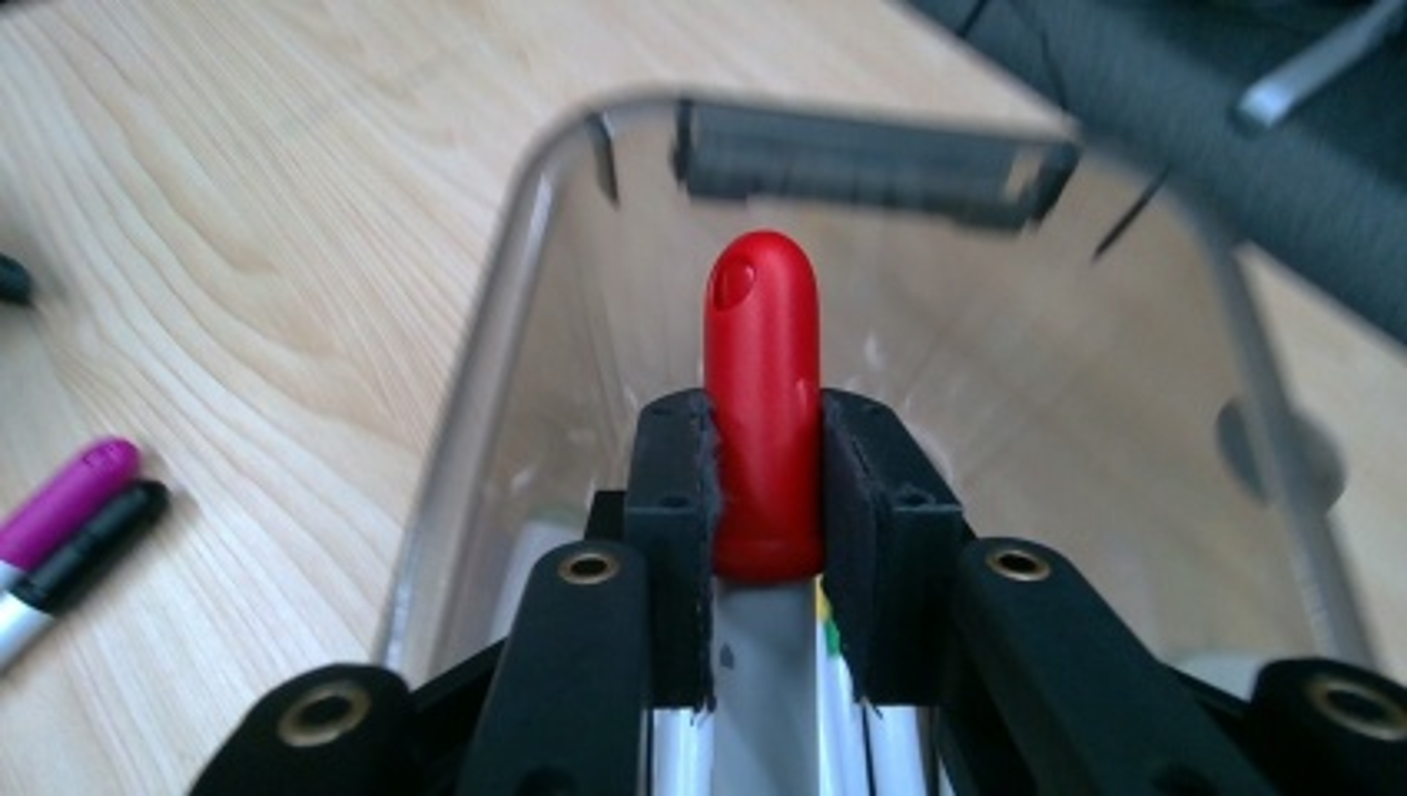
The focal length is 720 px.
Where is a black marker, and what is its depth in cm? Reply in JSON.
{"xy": [64, 575], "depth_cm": 22.5}
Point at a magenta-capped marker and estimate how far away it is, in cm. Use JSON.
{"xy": [61, 505], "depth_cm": 23.3}
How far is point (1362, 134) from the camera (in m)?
1.301
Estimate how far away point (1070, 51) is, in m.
1.363
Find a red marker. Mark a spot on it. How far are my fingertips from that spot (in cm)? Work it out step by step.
Where the fingertips would meet: pixel (759, 440), depth ≈ 11.2 cm
Red marker: pixel (758, 306), depth ≈ 11.9 cm
Forward = object depth - fingertip depth = 11.9 - 11.2 = 0.7 cm
Right of the fingertips ≈ 0.0 cm
Down from the fingertips ≈ -2.2 cm
Distance = sqrt(forward^2 + right^2 + down^2) = sqrt(0.7^2 + 0.0^2 + (-2.2)^2) = 2.3 cm
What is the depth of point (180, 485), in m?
0.254
